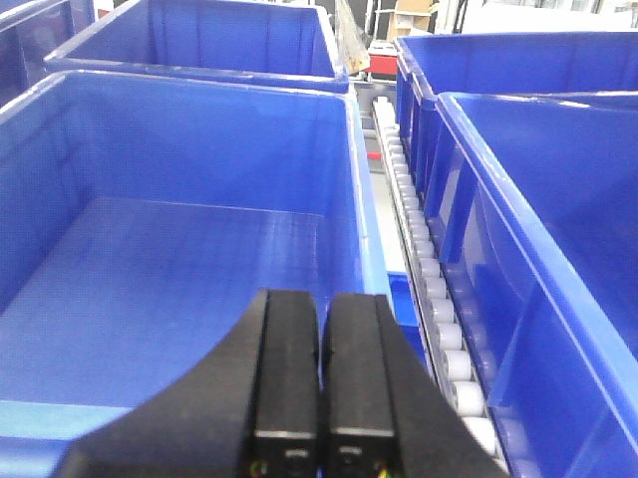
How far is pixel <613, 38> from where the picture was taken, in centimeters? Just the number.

86

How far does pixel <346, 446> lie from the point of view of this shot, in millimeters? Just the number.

77

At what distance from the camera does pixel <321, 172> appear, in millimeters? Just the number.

588

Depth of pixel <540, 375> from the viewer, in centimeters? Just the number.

33

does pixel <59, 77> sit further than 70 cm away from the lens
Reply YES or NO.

NO

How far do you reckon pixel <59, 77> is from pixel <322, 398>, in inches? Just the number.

21

